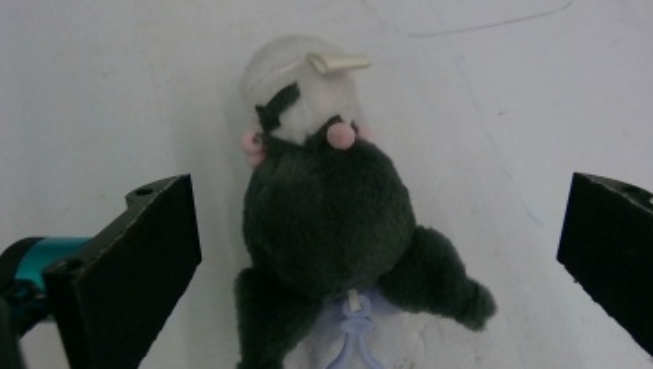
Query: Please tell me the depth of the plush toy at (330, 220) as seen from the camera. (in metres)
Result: That's 0.126 m.
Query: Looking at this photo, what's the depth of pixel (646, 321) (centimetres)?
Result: Looks like 7.3 cm.
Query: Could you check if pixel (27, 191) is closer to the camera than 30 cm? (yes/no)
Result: yes
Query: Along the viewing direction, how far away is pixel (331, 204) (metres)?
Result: Pixel (331, 204) sits about 0.127 m away.
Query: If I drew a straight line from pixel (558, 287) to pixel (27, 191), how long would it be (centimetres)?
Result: I get 24.3 cm.
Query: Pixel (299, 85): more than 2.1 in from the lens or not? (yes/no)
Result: yes
